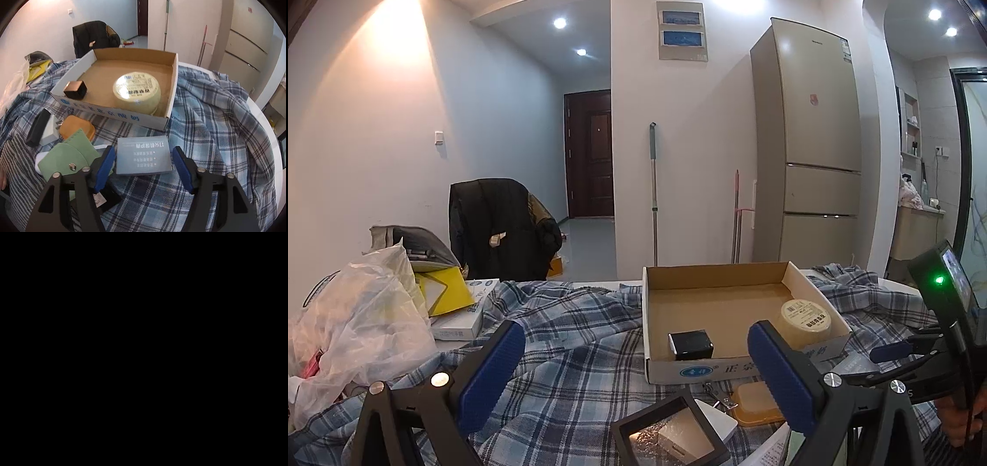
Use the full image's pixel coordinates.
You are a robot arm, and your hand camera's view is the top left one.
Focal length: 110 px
Q1. width of the round pale-yellow tin located at (136, 93) in mm?
A1. approximately 69 mm

Q2. Estimate how far the grey-blue card box located at (143, 155) lies from the round pale-yellow tin located at (136, 93) in the physical scene. Report lengths in mm.
A2. approximately 77 mm

